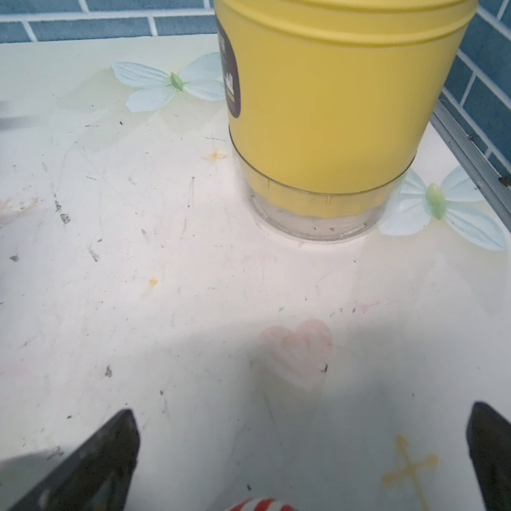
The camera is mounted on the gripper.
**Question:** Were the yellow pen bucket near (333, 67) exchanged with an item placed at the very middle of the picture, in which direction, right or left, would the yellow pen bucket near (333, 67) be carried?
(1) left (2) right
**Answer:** (1) left

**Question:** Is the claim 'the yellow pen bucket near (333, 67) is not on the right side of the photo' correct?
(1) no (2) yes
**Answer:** (1) no

